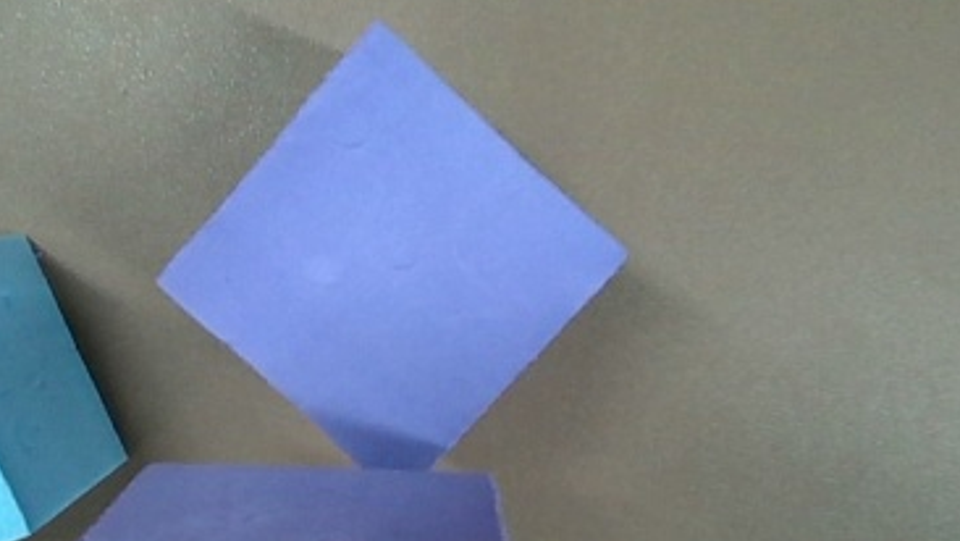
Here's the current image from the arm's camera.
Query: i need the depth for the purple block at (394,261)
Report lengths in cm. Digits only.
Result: 17.9
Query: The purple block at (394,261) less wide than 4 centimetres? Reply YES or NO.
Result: NO
